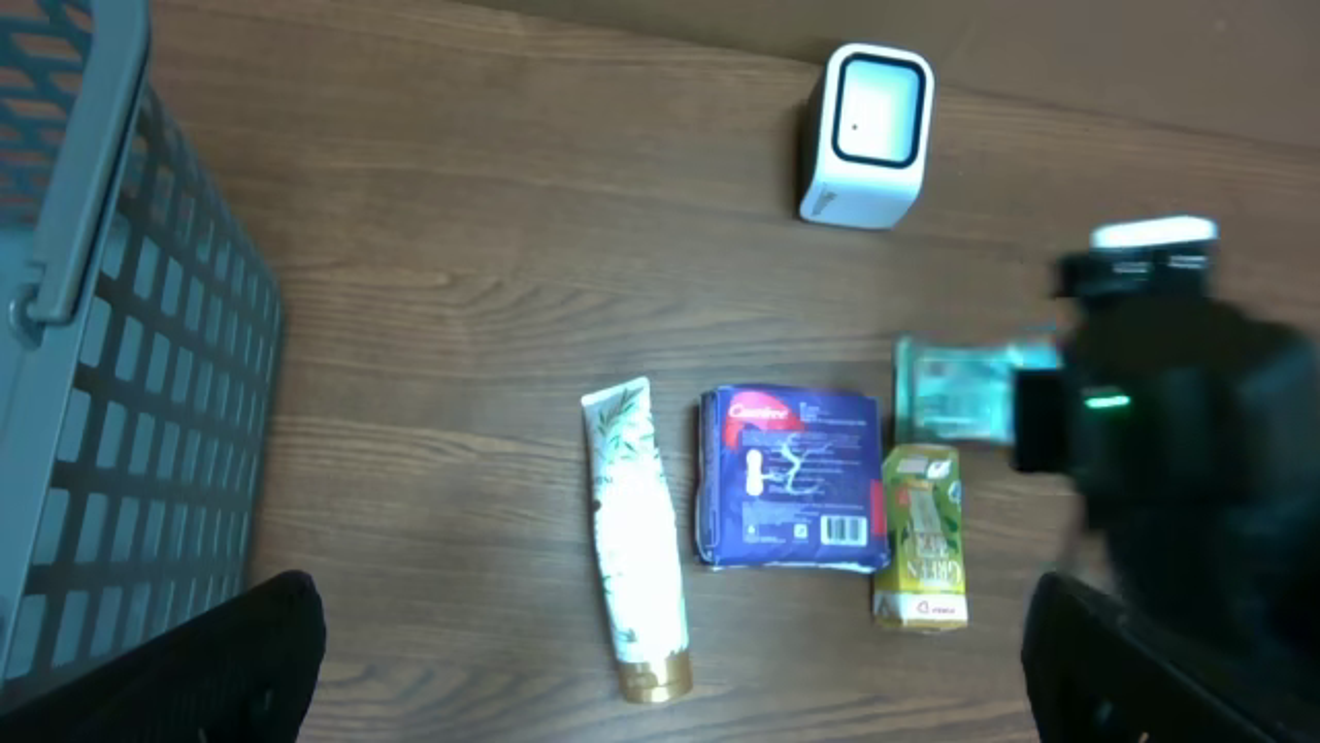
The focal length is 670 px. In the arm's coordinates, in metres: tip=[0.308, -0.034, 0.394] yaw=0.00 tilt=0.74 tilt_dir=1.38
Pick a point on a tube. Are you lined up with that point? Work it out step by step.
Tube: pixel (634, 529)
Where the gripper would land if it went straight down: (565, 567)
Error right in the picture ≈ 0.043 m
Error up in the picture ≈ 0.025 m
Picture right, in the arm's axes = (cos(yaw), sin(yaw)) = (cos(0.00), sin(0.00)) = (1.000, 0.000)
Picture up, in the arm's axes = (-sin(yaw), cos(yaw)) = (0.000, 1.000)
Move = error right · picture right + error up · picture up = 0.043 · (1.000, 0.000) + 0.025 · (0.000, 1.000) = (0.043, 0.025) m
New position = tip + move = (0.308, -0.034) + (0.043, 0.025) = (0.351, -0.009) m
Distance to move = √(0.043² + 0.025²) = 0.050 m
Lined up (within 0.02 m)? 0.050 ≥ 0.02, so no
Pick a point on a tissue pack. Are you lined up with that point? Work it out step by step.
Tissue pack: pixel (790, 494)
Where the gripper would land if it went straight down: (565, 567)
Error right in the picture ≈ 0.148 m
Error up in the picture ≈ 0.049 m
Picture right, in the arm's axes = (cos(yaw), sin(yaw)) = (cos(0.00), sin(0.00)) = (1.000, 0.000)
Picture up, in the arm's axes = (-sin(yaw), cos(yaw)) = (0.000, 1.000)
Move = error right · picture right + error up · picture up = 0.148 · (1.000, 0.000) + 0.049 · (0.000, 1.000) = (0.148, 0.049) m
New position = tip + move = (0.308, -0.034) + (0.148, 0.049) = (0.456, 0.015) m
Distance to move = √(0.148² + 0.049²) = 0.156 m
Lined up (within 0.02 m)? 0.156 ≥ 0.02, so no
